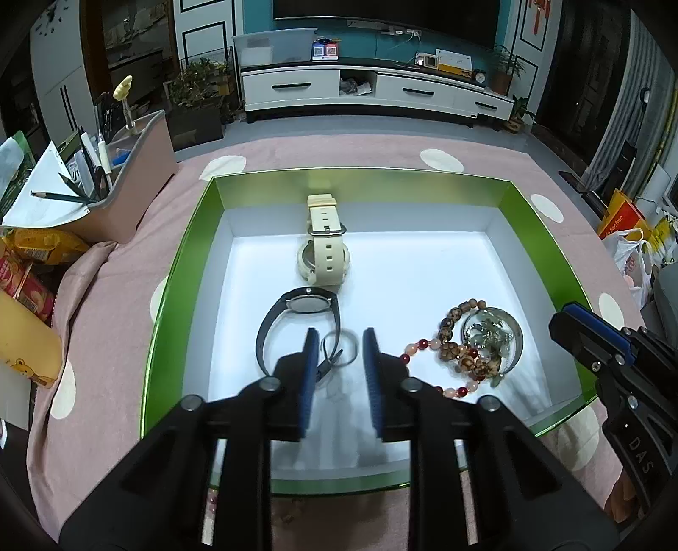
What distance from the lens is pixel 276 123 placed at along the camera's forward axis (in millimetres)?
1445

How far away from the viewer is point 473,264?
0.232 m

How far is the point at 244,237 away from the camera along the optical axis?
23.9cm

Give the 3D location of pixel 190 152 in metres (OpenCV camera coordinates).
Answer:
(-0.876, -0.689, 1.249)

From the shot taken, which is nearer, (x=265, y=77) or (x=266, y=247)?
(x=266, y=247)

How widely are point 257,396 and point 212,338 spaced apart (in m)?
0.125

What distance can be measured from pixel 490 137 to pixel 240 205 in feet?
6.900

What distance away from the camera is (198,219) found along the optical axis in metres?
0.162

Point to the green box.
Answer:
[170,271]

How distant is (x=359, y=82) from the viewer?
141.1 centimetres

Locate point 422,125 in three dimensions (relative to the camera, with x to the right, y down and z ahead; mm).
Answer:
(575, -987, 1537)

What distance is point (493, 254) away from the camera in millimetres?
240

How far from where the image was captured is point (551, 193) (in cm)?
34.7

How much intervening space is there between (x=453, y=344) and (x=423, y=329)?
0.092ft

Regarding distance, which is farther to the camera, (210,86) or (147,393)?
(210,86)

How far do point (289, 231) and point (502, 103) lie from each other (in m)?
2.237

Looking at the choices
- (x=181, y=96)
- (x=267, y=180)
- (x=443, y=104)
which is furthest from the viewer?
(x=443, y=104)

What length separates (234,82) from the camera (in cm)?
129.5
